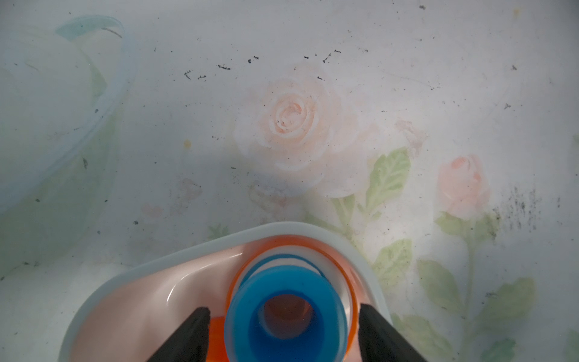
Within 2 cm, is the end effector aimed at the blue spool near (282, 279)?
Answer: Yes
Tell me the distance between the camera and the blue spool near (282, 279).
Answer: 9.9 cm
